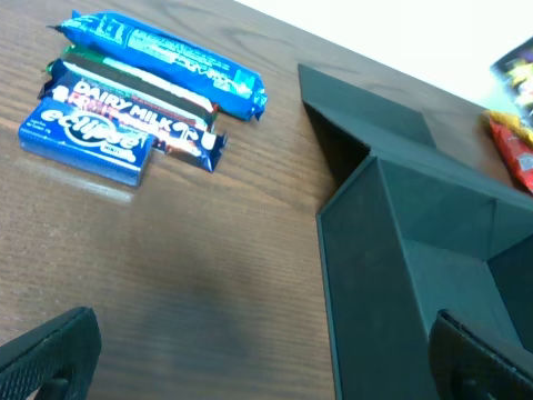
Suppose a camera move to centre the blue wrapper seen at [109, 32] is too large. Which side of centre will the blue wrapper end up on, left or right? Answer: right
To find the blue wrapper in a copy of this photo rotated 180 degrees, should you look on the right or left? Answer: right
